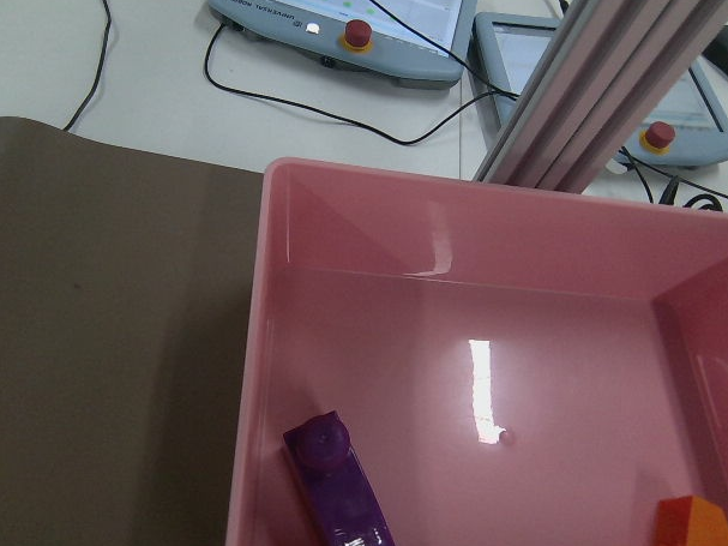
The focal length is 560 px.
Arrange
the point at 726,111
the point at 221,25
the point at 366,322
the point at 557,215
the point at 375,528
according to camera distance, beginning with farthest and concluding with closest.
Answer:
1. the point at 726,111
2. the point at 221,25
3. the point at 366,322
4. the point at 557,215
5. the point at 375,528

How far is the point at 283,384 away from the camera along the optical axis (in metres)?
0.341

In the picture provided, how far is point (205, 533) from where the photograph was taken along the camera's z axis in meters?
0.296

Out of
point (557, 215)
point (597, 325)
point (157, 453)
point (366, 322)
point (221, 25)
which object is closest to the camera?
point (157, 453)

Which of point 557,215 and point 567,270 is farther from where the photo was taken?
point 567,270

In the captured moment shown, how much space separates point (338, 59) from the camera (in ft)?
2.027

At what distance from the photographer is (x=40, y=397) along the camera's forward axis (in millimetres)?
314

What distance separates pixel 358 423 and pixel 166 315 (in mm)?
138

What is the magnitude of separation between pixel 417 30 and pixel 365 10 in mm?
67

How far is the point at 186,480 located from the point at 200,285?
12.2 cm

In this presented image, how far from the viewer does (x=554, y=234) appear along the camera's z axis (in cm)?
35.2

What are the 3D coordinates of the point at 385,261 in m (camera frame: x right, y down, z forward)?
(0.015, -0.008, 0.378)

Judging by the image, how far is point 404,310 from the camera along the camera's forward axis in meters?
0.381

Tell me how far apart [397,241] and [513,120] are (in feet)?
0.335

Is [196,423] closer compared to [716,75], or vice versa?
[196,423]

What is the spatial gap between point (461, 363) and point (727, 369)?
180 millimetres

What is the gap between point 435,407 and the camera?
13.83 inches

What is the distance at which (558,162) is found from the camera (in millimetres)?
342

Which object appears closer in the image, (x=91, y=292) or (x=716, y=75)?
(x=91, y=292)

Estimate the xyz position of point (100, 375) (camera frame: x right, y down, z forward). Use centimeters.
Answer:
(-15.5, 6.0, 32.6)

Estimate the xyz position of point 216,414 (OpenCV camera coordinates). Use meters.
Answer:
(-0.087, 0.083, 0.327)

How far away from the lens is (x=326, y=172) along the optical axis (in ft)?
0.998

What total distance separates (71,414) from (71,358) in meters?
0.034
